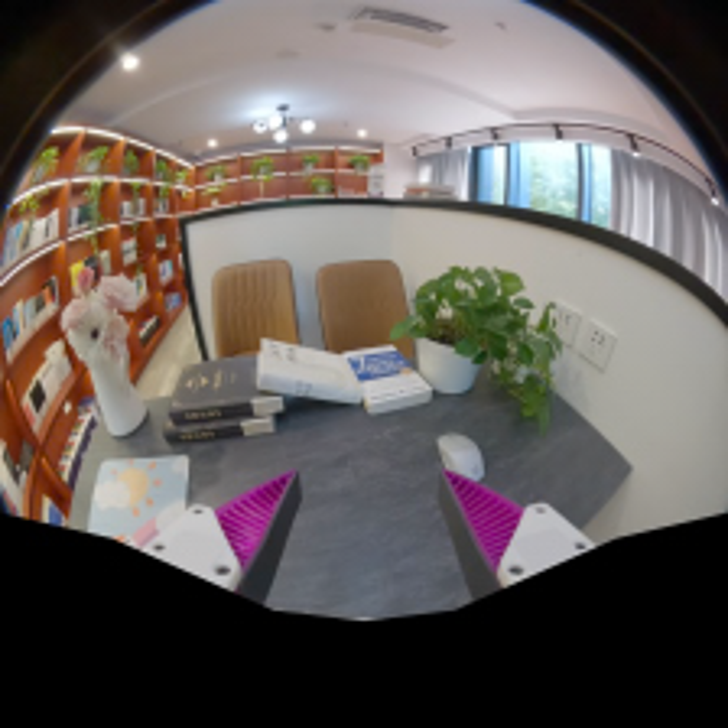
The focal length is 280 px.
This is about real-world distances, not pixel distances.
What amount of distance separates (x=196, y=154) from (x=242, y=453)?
15.942ft

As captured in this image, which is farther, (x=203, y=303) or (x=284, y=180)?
(x=284, y=180)

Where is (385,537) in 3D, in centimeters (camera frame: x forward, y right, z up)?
(33.7, 2.8, -24.0)

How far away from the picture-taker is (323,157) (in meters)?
3.650

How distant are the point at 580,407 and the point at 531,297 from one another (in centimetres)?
32.2

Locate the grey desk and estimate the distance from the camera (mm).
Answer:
[359, 489], 410 mm

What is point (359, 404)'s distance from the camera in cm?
58.7

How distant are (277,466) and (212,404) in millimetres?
169

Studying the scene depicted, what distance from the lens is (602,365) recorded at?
0.462 meters

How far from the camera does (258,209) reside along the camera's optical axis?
119.4cm

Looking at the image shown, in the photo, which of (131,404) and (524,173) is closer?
(131,404)

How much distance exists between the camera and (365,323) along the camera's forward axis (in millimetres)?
1201

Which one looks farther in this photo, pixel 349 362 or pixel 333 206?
pixel 333 206

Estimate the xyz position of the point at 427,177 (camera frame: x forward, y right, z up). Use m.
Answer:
(3.739, 0.996, 2.957)

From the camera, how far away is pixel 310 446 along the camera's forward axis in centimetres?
48.3

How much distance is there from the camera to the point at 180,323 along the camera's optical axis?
120.34 inches

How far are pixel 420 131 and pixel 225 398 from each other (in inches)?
166.35

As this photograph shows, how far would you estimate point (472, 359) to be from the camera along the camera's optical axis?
558 millimetres
